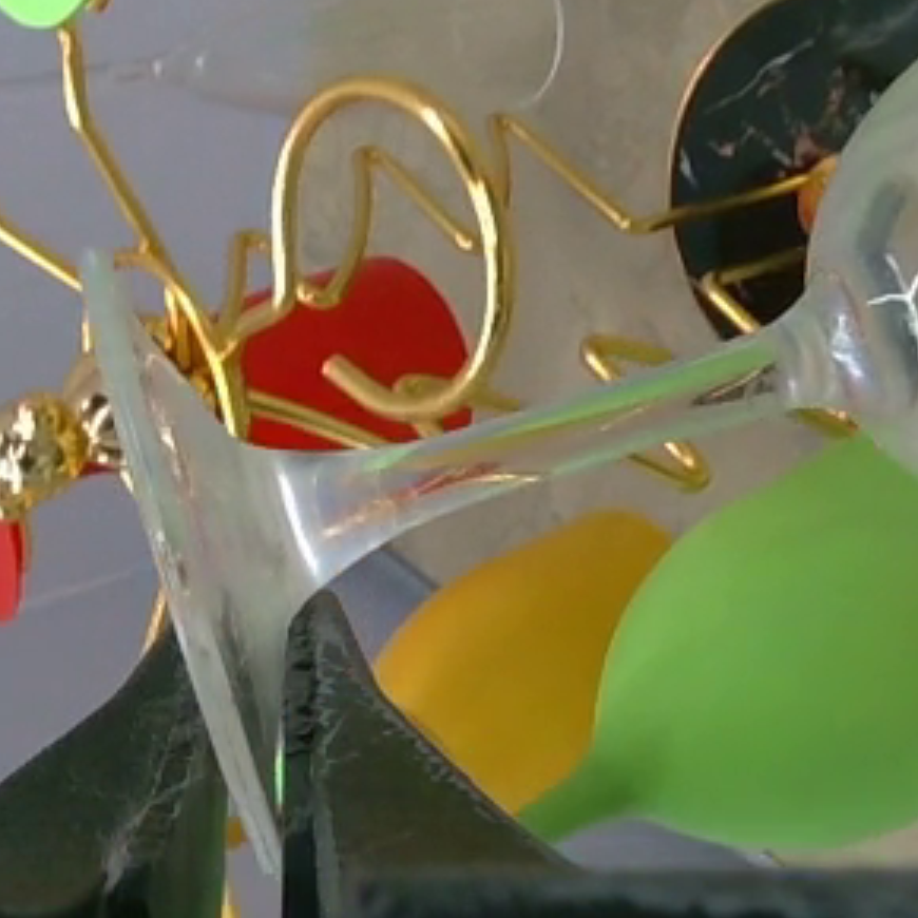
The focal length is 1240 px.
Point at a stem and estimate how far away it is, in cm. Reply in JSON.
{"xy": [356, 501], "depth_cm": 13.3}
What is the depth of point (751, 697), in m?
0.240
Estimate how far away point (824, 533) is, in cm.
25.8
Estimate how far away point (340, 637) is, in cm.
12.4
